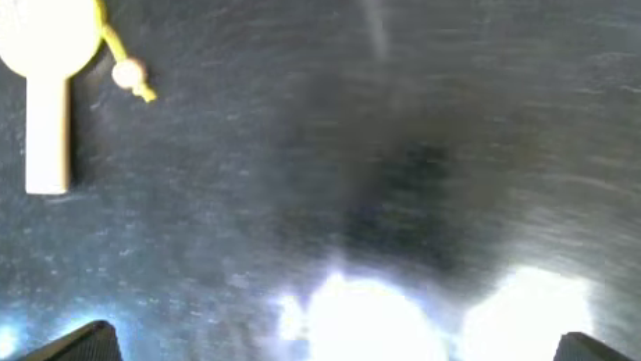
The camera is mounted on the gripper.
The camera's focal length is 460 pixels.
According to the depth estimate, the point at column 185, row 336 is eight inches from the camera.
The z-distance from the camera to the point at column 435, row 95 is seven inches.
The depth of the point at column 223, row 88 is eight inches.
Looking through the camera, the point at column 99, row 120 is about eight inches away.
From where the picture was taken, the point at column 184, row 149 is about eight inches away.
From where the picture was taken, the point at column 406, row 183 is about seven inches away.
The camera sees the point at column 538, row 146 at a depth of seven inches.
